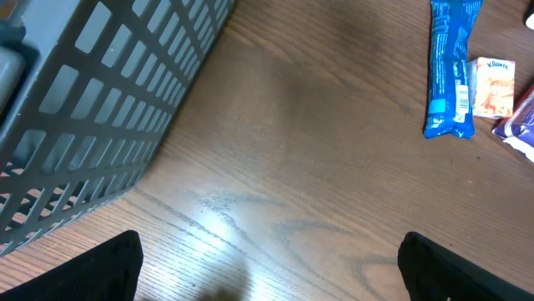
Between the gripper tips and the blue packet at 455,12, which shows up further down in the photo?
The gripper tips are further down in the photo.
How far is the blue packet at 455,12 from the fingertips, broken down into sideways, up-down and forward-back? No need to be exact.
The TCP reaches the blue packet at 455,12 after a tool-frame translation of 25 centimeters right, 8 centimeters up and 33 centimeters forward.
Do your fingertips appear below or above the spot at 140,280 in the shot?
In the shot, the fingertips are above the spot at 140,280.
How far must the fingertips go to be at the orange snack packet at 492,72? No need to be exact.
The orange snack packet at 492,72 lies roughly 41 centimeters from the fingertips.
